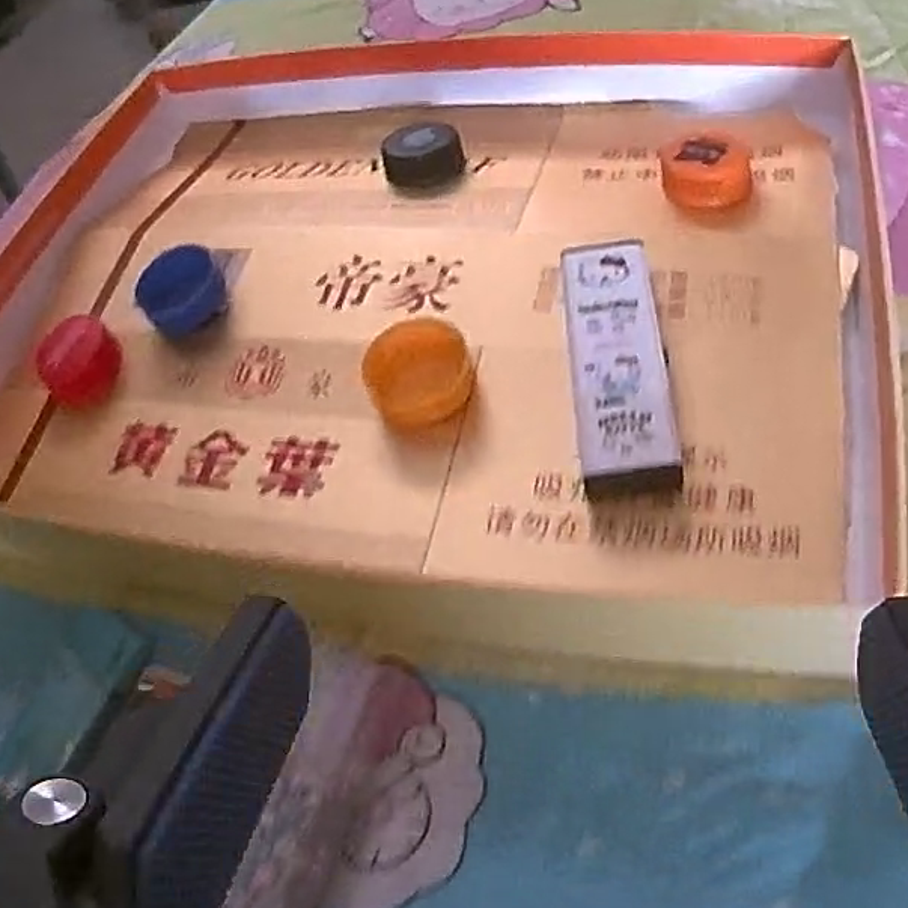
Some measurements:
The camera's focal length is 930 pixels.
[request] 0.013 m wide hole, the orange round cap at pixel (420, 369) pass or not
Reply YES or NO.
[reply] NO
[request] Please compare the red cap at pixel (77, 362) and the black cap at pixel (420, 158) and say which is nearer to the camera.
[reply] the red cap
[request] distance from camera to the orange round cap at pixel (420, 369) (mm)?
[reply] 254 mm
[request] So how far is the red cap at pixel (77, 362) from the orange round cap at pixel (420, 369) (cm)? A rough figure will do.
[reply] 12 cm
